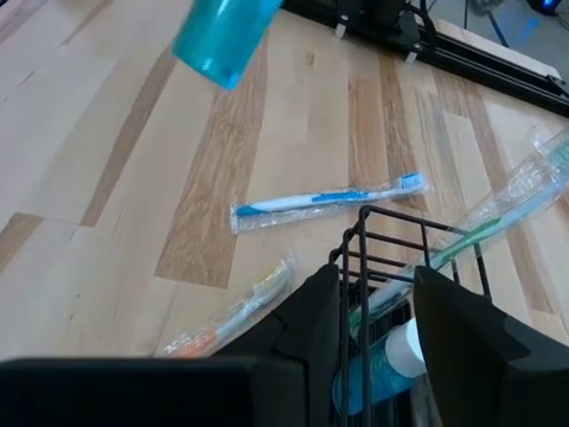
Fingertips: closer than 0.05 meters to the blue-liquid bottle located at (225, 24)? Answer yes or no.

No

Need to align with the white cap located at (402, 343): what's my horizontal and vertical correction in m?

Right 0.016 meters; down 0.056 meters

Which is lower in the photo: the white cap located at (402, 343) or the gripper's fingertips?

The white cap located at (402, 343)

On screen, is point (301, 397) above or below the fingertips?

Below

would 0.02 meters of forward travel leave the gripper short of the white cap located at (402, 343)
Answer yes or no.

Yes

